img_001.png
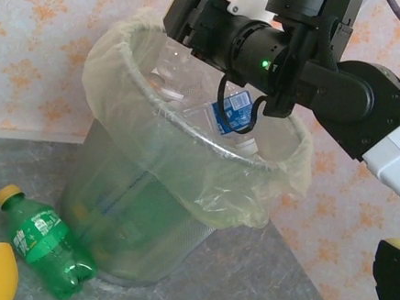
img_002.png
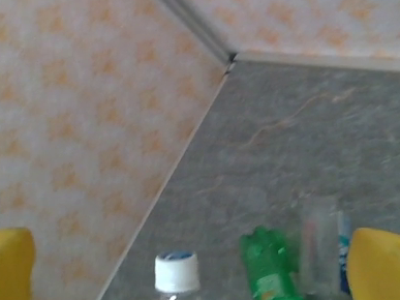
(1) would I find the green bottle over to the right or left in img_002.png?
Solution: right
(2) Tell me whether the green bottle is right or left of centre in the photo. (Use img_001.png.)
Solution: left
